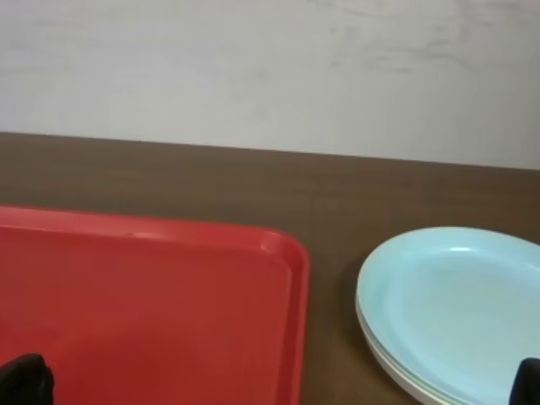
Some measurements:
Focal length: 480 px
Camera distance of pixel (46, 42)?
About 58.8 cm from the camera.
What's the camera's distance to pixel (423, 140)?
It's roughly 59.2 cm from the lens.
Is pixel (27, 239) nearer to the camera than pixel (113, 79), or the other way round?
Pixel (27, 239) is closest.
Is pixel (356, 73) in front of pixel (146, 275), as seen from the camera? True or false?
False.
What is the distance between pixel (146, 275) and pixel (113, 79), measured point to point?
Best guess: 31.7 cm.
